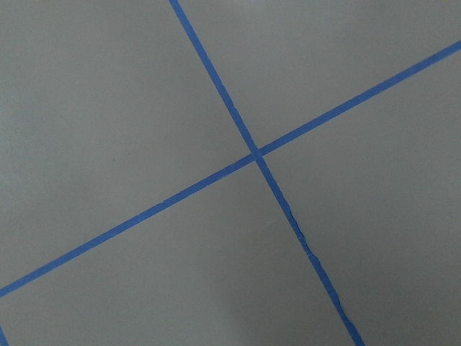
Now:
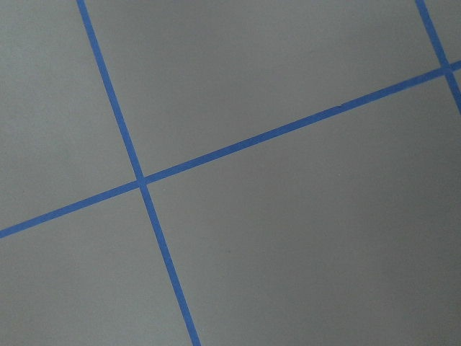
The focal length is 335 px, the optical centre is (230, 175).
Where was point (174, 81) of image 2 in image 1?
[5, 197]
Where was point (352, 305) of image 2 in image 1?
out of view
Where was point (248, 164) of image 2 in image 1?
[83, 271]
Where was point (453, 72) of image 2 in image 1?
[263, 156]
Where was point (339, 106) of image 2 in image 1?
[161, 203]
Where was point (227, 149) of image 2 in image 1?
[62, 259]
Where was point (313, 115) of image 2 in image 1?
[138, 215]
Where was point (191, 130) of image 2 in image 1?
[26, 244]
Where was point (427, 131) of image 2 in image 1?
[246, 217]
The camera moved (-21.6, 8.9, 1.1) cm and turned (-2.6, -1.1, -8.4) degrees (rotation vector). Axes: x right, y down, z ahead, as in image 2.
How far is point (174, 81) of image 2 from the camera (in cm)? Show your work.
Match in image 1: (5, 197)
Lens distortion: small
With the camera's turn undone = (5, 197) rotated by (2.6, 1.1, 8.4) degrees = (14, 149)
Shift in x = 14 - 174 = -160 px
Pixels from centre = 14 - 230 = -216 px
Depth = (focal length * move right - pixels from centre * move ahead) / shift = (335 * (-21.6) - (-216) * 1.1) / (-160) = (-7236 - (-237.6)) / (-160) = -6998.4 / (-160) = 43.7 cm
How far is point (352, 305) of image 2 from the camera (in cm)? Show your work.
Match in image 1: out of view, so can't triangulate
Estimated depth ≈ 40.8 cm
